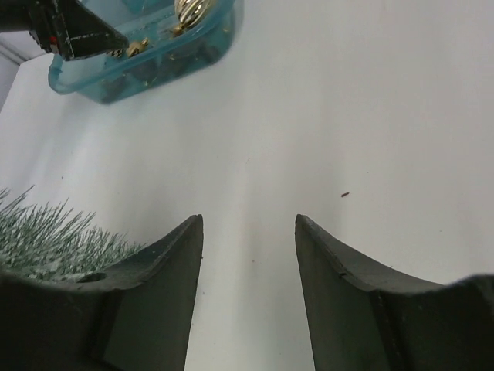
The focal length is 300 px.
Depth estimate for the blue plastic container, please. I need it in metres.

Close to 0.477 m.

